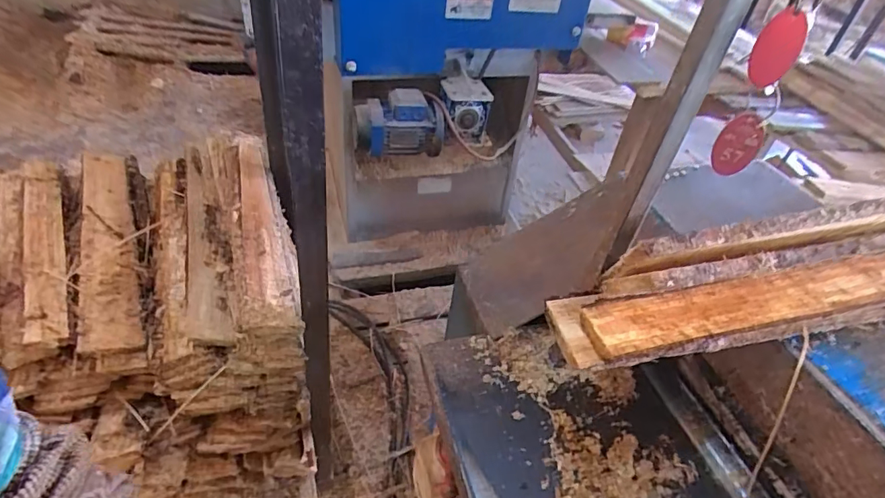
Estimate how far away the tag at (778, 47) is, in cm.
31.6
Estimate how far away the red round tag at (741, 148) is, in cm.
36.3
